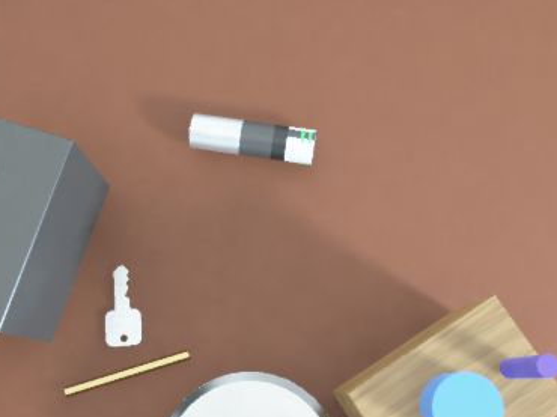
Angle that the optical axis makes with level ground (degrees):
76
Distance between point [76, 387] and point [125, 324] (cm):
3.9
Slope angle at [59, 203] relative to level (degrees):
90
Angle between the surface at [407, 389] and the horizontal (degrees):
0
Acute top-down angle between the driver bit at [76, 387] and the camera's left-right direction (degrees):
17
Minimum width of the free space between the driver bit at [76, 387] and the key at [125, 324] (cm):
1.0
